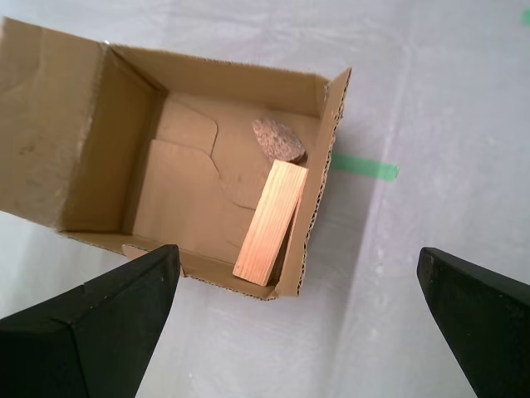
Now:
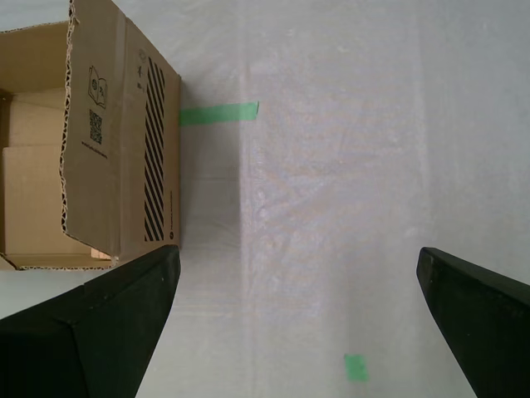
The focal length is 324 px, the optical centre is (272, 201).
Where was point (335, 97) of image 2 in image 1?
[472, 183]
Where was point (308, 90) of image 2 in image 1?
[449, 170]
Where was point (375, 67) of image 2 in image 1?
[517, 166]
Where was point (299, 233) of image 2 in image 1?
[406, 296]
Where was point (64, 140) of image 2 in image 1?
[313, 219]
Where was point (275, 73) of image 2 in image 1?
[421, 144]
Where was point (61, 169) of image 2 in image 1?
[307, 243]
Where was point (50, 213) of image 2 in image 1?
[180, 210]
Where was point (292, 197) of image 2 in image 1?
[408, 262]
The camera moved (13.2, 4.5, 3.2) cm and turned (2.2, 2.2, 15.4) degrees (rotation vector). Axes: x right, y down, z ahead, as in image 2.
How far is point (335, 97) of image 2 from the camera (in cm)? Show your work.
In image 1: (472, 183)
Lens distortion: small
Corrected for the turn = (472, 183) rotated by (-2.2, -2.2, -15.4) degrees = (445, 146)
Parallax in x = 445 - 335 = 110 px
Pixels from centre = 445 - 272 = 173 px
Depth = (focal length * move right - pixels from centre * move ahead) / parallax = (324 * 13.2 - 173 * 3.2) / 110 = (4276.8 - 553.6) / 110 = 3723.2 / 110 = 33.8 cm
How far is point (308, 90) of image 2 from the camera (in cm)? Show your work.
In image 1: (449, 170)
Lens distortion: small
Corrected for the turn = (449, 170) rotated by (-2.2, -2.2, -15.4) degrees = (420, 140)
Parallax in x = 420 - 308 = 112 px
Pixels from centre = 420 - 272 = 148 px
Depth = (focal length * move right - pixels from centre * move ahead) / parallax = (324 * 13.2 - 148 * 3.2) / 112 = (4276.8 - 473.6) / 112 = 3803.2 / 112 = 34.0 cm
